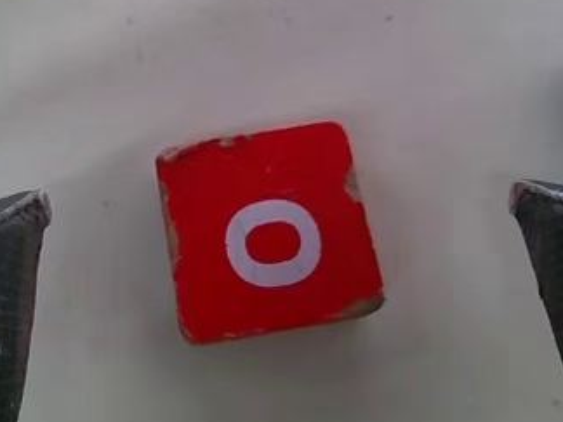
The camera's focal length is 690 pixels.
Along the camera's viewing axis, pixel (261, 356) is 4.4 inches out.
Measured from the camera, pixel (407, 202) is 4.7 inches away.
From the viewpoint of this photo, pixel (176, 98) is 4.8 inches away.
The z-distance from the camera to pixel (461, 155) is 4.9 inches.
